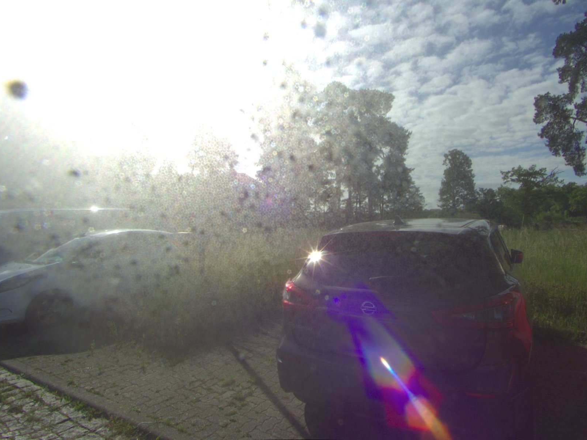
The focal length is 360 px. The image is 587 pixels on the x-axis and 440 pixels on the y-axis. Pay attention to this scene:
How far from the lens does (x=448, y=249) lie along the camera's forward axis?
263 cm

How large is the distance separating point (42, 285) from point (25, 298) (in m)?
0.27

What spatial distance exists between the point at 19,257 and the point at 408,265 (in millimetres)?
7036

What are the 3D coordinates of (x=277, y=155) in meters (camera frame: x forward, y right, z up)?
(49.06, -2.21, 8.42)

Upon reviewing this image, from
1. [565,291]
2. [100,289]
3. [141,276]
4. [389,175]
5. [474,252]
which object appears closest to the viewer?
[474,252]

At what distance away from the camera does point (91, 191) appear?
8026 cm

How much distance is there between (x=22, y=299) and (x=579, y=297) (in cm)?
840

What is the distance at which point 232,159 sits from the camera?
6426cm

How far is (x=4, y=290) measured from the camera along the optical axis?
211 inches

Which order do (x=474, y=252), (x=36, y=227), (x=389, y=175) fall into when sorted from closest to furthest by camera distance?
(x=474, y=252) < (x=36, y=227) < (x=389, y=175)

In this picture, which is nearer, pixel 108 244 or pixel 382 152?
pixel 108 244

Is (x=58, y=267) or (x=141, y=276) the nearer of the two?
(x=58, y=267)

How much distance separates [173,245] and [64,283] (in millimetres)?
2417

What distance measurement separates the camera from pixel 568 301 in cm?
541

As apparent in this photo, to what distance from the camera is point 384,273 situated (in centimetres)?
395

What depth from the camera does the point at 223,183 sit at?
6264 cm

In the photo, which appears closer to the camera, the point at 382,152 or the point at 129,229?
the point at 129,229

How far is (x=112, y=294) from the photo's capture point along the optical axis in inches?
260

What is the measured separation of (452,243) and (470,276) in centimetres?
129

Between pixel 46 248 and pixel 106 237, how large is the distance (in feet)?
4.25

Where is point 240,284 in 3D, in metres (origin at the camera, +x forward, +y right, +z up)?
(6.27, -0.92, -1.08)

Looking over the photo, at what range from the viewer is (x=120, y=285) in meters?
6.79

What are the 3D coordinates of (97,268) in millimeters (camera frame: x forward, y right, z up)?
(6380, -3461, -826)
